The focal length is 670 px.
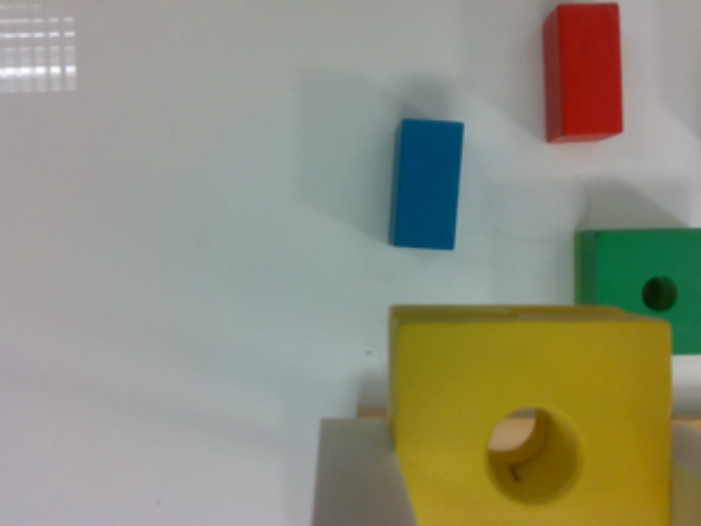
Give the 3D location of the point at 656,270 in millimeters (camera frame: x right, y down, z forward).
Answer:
(144, 4, 320)

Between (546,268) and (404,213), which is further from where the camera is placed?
(546,268)

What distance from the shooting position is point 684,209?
34.8 cm

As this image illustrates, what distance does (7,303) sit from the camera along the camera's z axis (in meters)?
0.348

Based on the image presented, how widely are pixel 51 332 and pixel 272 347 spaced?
11.4 centimetres

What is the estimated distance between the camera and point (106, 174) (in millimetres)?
343

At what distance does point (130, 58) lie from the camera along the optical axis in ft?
1.109

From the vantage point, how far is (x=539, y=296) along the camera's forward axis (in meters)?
0.351

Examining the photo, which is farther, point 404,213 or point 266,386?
point 266,386

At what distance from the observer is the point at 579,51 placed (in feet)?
1.026

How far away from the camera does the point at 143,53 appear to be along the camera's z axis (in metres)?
0.338

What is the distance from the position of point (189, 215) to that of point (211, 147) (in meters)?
0.037

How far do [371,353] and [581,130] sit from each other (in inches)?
5.96

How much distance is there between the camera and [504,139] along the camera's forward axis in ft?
1.128

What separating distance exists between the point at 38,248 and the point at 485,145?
234 millimetres

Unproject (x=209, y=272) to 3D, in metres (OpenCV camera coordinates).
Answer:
(-0.074, 0.006, 0.348)

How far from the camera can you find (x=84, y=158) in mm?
343

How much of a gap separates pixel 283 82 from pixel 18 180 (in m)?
0.143

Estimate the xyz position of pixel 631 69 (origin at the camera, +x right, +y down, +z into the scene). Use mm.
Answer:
(141, -97, 341)

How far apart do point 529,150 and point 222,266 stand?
169 mm

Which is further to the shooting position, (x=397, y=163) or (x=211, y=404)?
(x=211, y=404)
